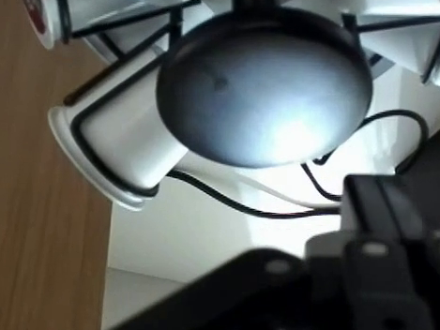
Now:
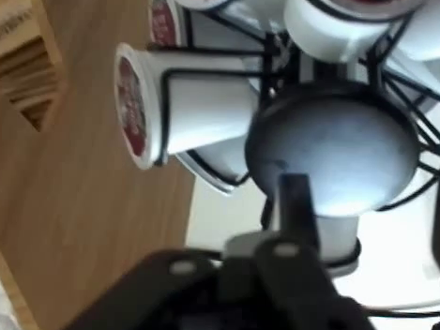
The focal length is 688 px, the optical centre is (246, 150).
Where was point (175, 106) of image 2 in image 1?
moved
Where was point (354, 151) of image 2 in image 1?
[292, 94]
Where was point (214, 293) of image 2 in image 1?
on the gripper
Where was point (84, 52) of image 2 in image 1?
out of view
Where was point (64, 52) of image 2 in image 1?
out of view
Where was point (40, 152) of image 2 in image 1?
out of view
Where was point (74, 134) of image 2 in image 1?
out of view
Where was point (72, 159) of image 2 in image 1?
out of view
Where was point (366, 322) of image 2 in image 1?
on the gripper
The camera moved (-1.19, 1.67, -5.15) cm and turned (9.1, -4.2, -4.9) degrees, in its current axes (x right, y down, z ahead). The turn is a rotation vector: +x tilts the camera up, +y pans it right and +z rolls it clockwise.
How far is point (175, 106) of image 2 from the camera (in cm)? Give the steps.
Match in image 1: it moved, so can't triangulate
Estimated depth ≈ 25.5 cm
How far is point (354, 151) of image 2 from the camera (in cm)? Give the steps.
Match in image 1: (292, 94)
Lens distortion: small
With the camera's turn undone = (292, 94) rotated by (-9.1, 4.2, 4.9) degrees = (343, 210)
Disparity in y = 210 - 151 = 59 px
Pixels from centre = 210 - 150 = 60 px
Depth = (focal length · move down - pixels from centre · move ahead) / disparity = (688 · 1.67 - 60 · (-5.15)) / 59 = (1148.96 - (-309)) / 59 = 1457.96 / 59 = 24.7 cm
